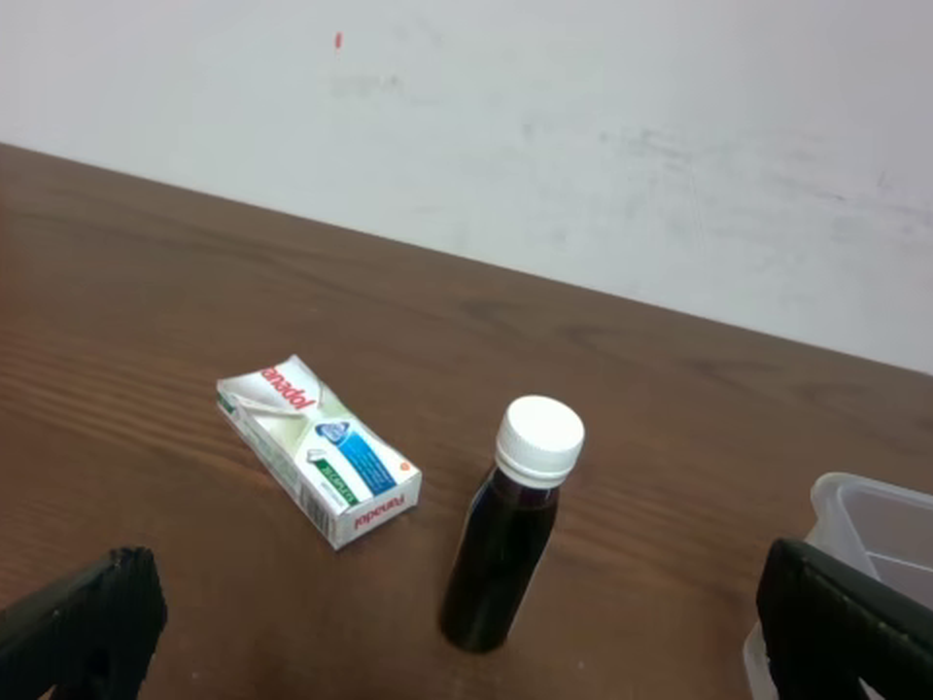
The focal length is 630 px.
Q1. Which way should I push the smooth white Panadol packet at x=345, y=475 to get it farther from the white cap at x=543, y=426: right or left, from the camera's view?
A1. left

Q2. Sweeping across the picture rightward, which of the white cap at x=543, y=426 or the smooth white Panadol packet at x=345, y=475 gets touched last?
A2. the white cap

